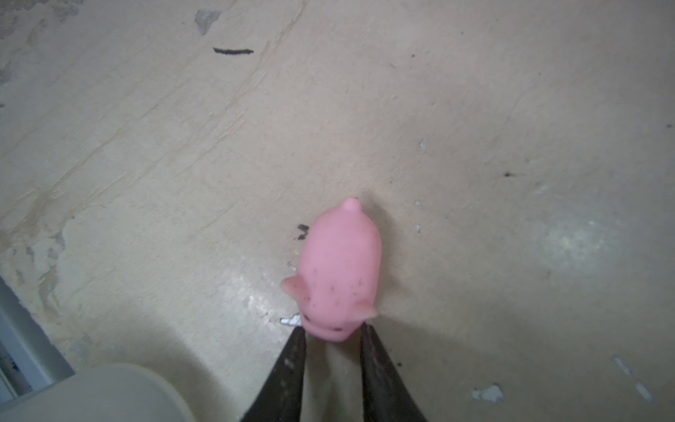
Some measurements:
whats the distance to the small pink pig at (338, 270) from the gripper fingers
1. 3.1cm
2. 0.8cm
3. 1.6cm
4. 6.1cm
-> 1.
